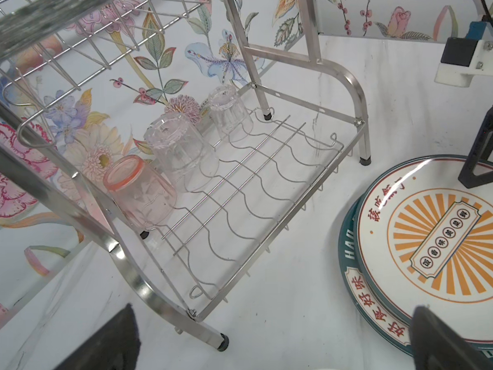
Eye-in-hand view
Check the distance from my fingertips to the white plate near (477, 252). In metres, please. A rough figure will do. Reply in plain English.
Answer:
Looks like 0.29 m.
Along the approach axis only, how far from the fingertips to the pink translucent tumbler, in metres? A rough figure will do. Reply in plain English.
Answer:
It's 0.26 m.
gripper to the pink translucent tumbler: go left or go right? Reply in plain English.
Answer:
Left, I think.
